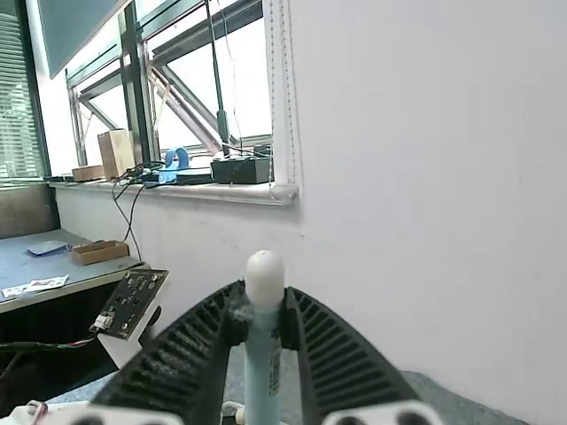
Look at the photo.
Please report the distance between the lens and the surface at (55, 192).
~82.4in.
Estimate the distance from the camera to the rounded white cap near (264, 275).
~4.6in.
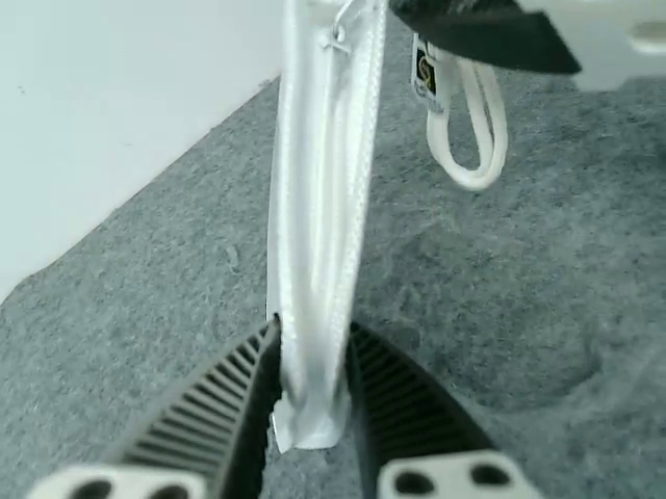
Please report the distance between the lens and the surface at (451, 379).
~8.9in.
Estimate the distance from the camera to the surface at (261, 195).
~12.5in.
